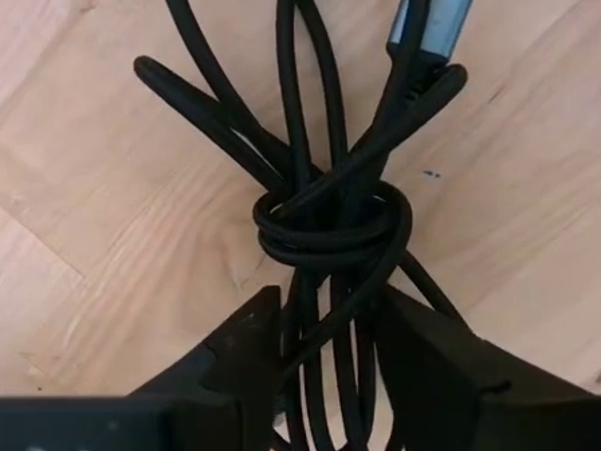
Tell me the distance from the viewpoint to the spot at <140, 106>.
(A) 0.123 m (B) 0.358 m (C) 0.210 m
(A)
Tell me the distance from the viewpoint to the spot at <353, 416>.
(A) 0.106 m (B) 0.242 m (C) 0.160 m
(A)
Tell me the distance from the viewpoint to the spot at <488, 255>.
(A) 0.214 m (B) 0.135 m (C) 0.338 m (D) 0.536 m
(B)
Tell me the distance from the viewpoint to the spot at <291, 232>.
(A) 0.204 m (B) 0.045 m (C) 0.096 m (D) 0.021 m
(C)
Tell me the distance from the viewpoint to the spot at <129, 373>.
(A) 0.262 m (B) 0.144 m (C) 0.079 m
(B)
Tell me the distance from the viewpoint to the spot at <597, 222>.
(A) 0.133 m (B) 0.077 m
(A)
